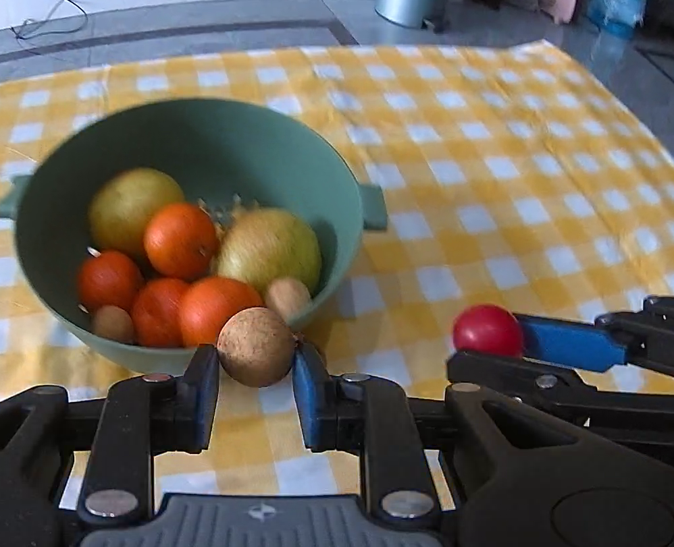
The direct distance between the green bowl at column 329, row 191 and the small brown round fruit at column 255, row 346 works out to 181 mm.
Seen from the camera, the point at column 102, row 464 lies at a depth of 67 mm.
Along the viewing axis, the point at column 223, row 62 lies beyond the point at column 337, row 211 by 192 mm.
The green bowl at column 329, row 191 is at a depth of 310 mm.
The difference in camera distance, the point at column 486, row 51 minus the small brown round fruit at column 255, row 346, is 475 mm.
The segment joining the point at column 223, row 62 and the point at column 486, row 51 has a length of 359 mm.
